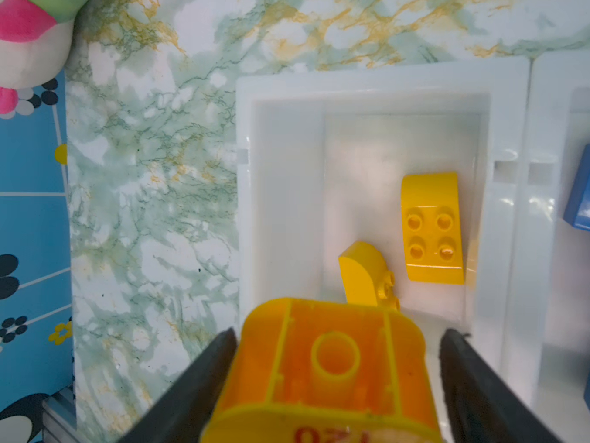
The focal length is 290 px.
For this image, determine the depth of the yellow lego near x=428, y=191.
Its depth is about 6.7 in.

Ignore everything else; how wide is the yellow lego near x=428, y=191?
1.2 in wide.

